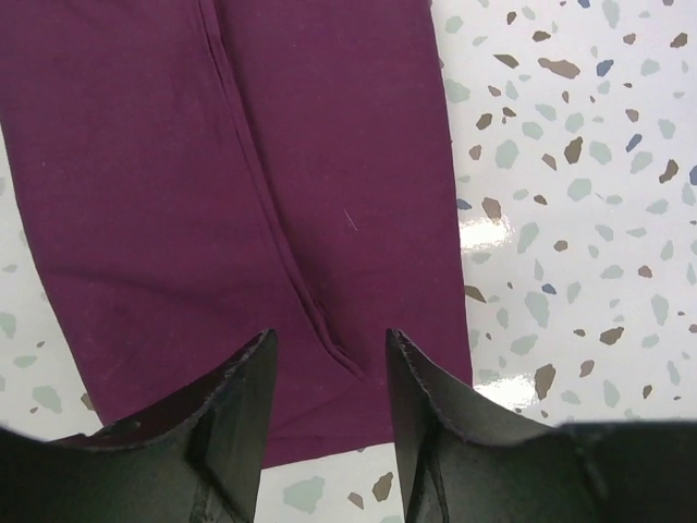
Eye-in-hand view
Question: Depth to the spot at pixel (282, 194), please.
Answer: roughly 257 millimetres

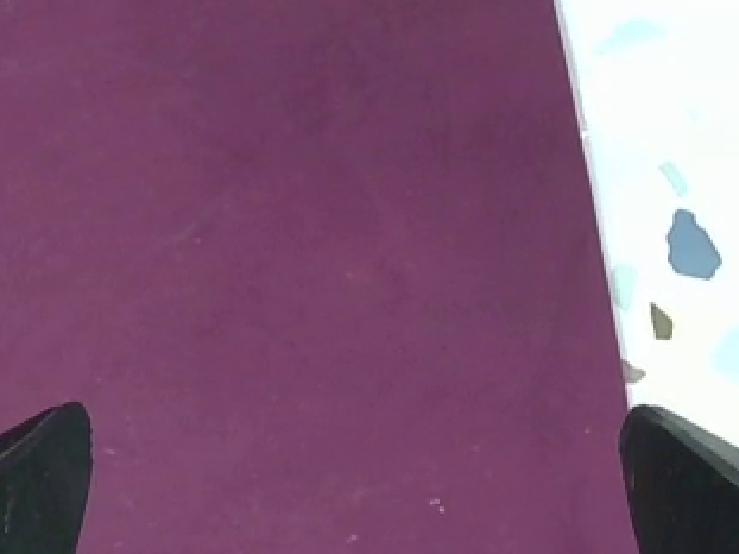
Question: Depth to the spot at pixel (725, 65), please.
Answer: roughly 225 millimetres

